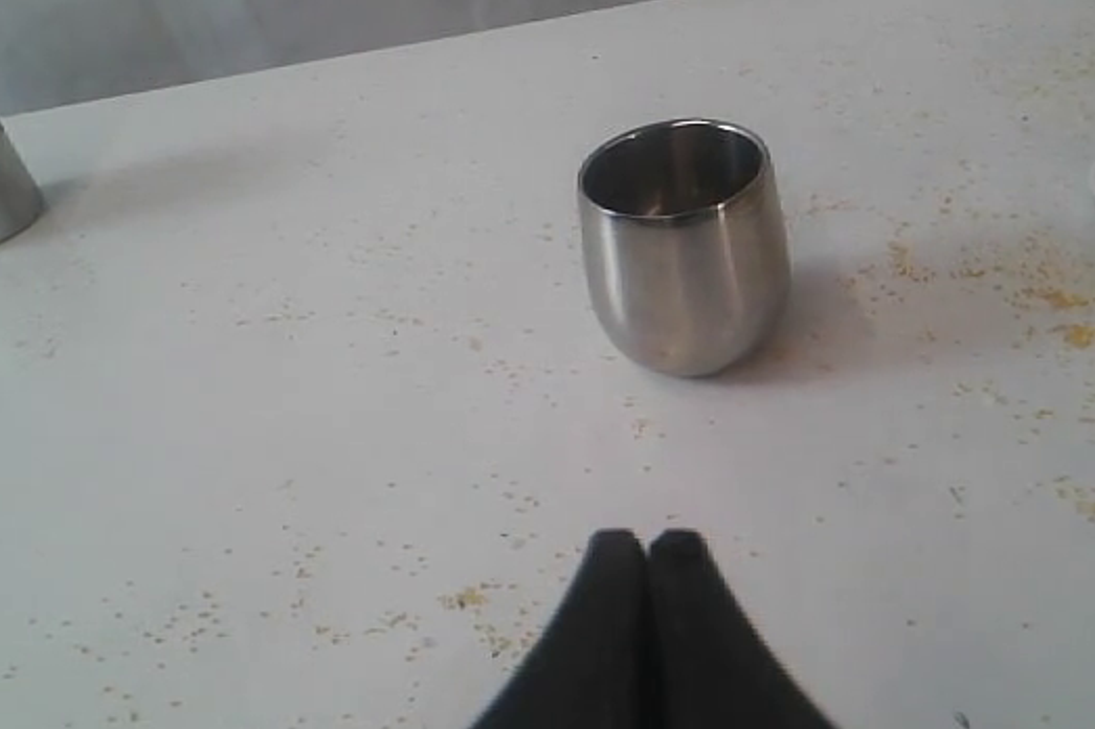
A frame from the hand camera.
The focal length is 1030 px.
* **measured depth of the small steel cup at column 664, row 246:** 0.330 metres.
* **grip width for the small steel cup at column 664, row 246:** 0.069 metres.
